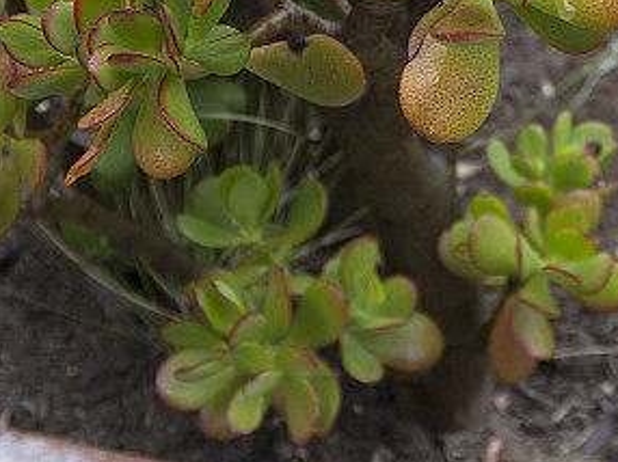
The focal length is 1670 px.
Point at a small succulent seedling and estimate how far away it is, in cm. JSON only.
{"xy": [281, 311], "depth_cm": 74.9}
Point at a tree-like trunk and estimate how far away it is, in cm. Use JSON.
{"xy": [411, 212], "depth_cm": 80.6}
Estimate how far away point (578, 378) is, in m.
0.914
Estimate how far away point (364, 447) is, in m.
0.860
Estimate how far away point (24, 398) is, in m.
0.871
